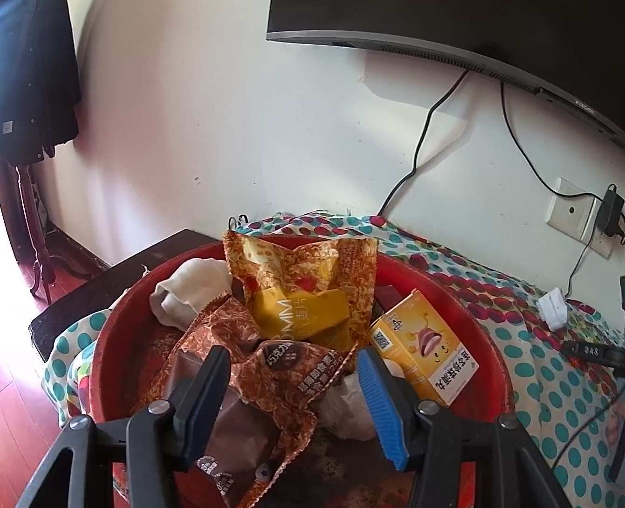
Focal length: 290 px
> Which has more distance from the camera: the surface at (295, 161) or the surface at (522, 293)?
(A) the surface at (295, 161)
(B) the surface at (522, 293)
(A)
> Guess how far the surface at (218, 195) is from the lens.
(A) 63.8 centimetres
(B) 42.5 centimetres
(A)
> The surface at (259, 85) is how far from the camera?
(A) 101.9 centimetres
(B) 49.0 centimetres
(B)
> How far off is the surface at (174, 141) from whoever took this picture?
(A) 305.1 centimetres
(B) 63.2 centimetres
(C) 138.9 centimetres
(B)
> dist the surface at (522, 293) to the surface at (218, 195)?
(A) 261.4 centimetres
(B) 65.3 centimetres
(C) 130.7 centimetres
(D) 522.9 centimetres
(B)
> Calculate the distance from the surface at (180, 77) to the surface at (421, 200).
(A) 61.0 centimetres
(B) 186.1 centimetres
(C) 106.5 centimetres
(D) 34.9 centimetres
(A)
